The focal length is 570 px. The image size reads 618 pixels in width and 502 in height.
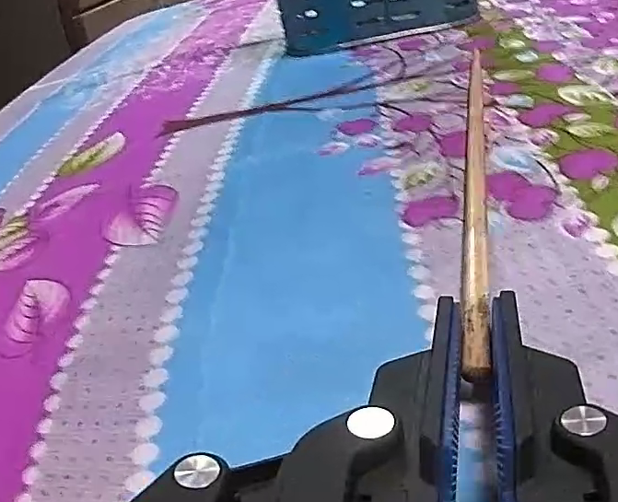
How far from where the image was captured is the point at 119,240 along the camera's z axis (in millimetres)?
225

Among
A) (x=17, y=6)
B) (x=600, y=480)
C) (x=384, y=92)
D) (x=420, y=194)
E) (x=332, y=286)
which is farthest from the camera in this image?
(x=17, y=6)

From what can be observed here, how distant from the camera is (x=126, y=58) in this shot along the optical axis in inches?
21.02

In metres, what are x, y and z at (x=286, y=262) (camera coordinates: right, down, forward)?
(-0.007, 0.004, 0.185)

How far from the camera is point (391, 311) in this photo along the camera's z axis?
0.154 meters

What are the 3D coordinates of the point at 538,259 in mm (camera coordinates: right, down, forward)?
(65, 3, 153)

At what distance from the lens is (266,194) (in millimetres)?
226

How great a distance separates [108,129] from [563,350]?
1.032 ft

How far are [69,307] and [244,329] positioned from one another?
0.076 meters

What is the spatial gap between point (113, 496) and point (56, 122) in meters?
0.346

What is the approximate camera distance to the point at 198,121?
0.321 meters

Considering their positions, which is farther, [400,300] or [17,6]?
[17,6]

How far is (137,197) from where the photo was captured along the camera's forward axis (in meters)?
0.254

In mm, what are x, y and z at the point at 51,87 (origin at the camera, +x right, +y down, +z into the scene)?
(-273, -149, 522)

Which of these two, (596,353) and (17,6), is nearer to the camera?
(596,353)

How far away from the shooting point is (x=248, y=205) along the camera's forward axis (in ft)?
0.731

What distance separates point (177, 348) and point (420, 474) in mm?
106

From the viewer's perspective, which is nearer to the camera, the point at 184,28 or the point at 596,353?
the point at 596,353

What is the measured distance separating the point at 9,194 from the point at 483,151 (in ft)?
0.872

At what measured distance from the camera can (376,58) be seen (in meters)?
0.343

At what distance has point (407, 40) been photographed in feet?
1.201

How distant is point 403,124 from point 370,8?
6.02 inches

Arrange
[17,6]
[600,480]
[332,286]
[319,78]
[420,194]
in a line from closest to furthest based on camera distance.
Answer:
1. [600,480]
2. [332,286]
3. [420,194]
4. [319,78]
5. [17,6]
